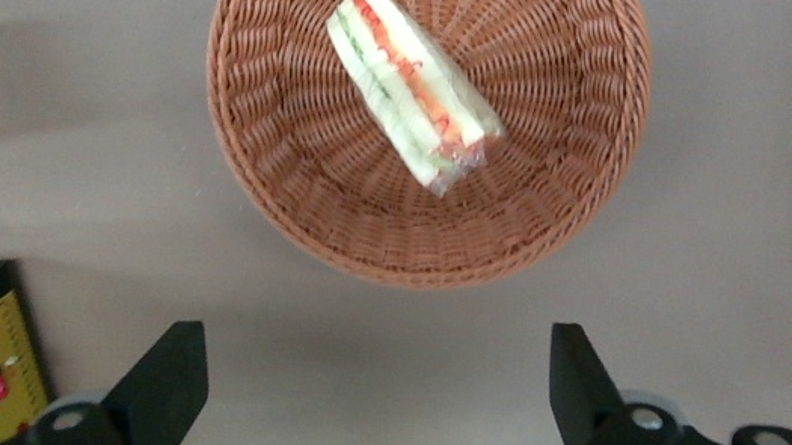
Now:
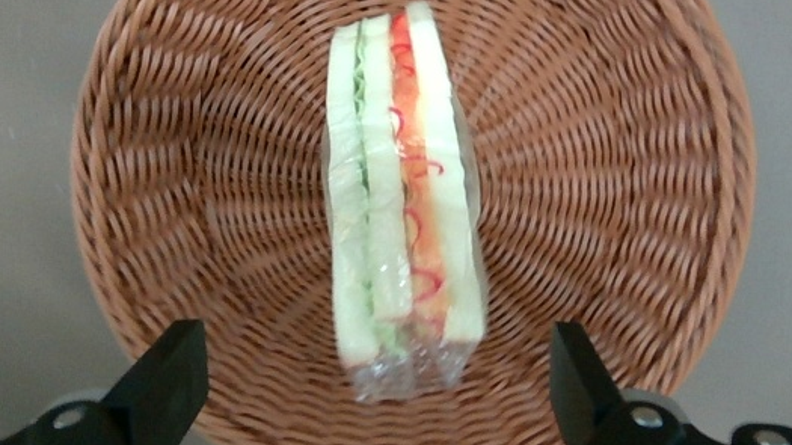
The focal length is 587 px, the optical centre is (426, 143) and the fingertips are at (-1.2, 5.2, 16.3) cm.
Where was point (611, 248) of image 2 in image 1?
[573, 90]
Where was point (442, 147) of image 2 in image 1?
[415, 51]
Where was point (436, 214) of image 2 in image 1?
[429, 87]
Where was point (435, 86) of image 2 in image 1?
[393, 21]
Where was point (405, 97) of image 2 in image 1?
[381, 37]
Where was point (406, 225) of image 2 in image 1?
[418, 103]
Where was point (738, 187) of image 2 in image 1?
[633, 26]
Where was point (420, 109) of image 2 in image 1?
[392, 38]
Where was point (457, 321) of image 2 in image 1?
[467, 133]
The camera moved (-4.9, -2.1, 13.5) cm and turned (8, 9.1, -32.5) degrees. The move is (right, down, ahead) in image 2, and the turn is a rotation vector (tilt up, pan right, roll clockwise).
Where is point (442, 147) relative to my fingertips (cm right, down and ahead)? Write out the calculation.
In image 1: (415, 51)
Lens distortion: small
Corrected for the turn = (415, 51) rotated by (-8, -9.1, 32.5) degrees = (355, 112)
Disparity in x = 355 - 442 = -87 px
Pixels from centre = 355 - 426 = -71 px
Depth = (focal length × move right - pixels from centre × move ahead) / disparity = (587 × (-4.9) - (-71) × 13.5) / (-87) = (-2876.3 - (-958.5)) / (-87) = -1917.8 / (-87) = 22.0 cm
Right of the camera = (x - centre x) × depth / focal length = (442 - 426) × 22.0 / 587 = 0.6 cm
Down from the camera = (y - centre y) × depth / focal length = (147 - 143) × 22.0 / 587 = 0.1 cm
From the fingertips = (right, down, depth) - fingertips = (0.6, 0.1, 22.0) - (-1.2, 5.2, 16.3) = (1.8, -5.1, 5.7) cm
Between the fingers? no
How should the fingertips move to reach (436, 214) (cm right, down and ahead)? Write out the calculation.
In image 1: (429, 87)
Lens distortion: small
Corrected for the turn = (429, 87) rotated by (-8, -9.1, 32.5) degrees = (347, 149)
Disparity in x = 347 - 436 = -89 px
Pixels from centre = 347 - 426 = -79 px
Depth = (focal length × move right - pixels from centre × move ahead) / disparity = (587 × (-4.9) - (-79) × 13.5) / (-89) = (-2876.3 - (-1066.5)) / (-89) = -1809.8 / (-89) = 20.3 cm
Right of the camera = (x - centre x) × depth / focal length = (436 - 426) × 20.3 / 587 = 0.3 cm
Down from the camera = (y - centre y) × depth / focal length = (214 - 143) × 20.3 / 587 = 2.5 cm
From the fingertips = (right, down, depth) - fingertips = (0.3, 2.5, 20.3) - (-1.2, 5.2, 16.3) = (1.5, -2.7, 4.0) cm
Between the fingers? no
